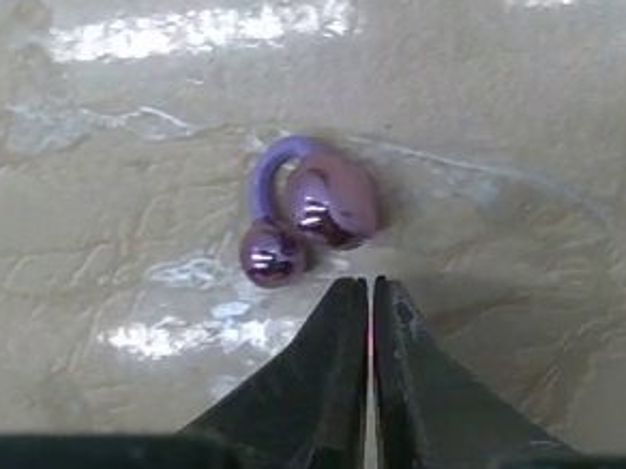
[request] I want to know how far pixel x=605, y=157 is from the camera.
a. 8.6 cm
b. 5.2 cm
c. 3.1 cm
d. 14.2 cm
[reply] d
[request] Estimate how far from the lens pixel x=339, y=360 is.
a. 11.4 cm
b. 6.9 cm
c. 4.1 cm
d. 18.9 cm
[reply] a
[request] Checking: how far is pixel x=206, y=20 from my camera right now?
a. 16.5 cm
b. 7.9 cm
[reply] a
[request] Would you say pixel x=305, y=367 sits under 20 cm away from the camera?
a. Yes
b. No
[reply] a
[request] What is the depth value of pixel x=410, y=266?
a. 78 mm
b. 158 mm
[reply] b
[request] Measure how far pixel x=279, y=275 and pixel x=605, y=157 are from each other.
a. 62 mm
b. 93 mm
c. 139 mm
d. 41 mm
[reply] a
